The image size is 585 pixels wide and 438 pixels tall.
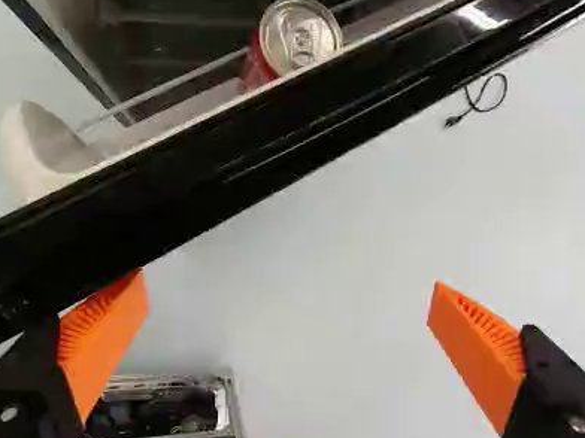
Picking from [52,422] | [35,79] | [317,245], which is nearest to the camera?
[52,422]

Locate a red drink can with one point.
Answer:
(297, 36)

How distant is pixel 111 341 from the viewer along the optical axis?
0.144 meters

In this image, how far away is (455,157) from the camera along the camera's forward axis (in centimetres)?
112.9

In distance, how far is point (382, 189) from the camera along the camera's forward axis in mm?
1066

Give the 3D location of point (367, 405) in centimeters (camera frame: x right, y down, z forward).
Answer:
(22.4, 56.3, 108.9)

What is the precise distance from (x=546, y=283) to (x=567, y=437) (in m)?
1.413

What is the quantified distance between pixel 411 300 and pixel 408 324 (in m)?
0.074

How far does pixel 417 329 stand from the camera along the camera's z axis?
44.21 inches

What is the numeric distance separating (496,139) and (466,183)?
18.6cm

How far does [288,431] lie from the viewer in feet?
3.355

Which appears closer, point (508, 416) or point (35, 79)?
point (508, 416)

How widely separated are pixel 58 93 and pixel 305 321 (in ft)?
2.710

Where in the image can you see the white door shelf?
(47, 151)

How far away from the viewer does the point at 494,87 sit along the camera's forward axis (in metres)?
1.155

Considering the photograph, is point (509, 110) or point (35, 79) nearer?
point (35, 79)

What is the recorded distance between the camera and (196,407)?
2.721ft

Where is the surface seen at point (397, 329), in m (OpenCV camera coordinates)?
(0.319, 0.340, 1.104)

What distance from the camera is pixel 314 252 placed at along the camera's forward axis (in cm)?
100.9
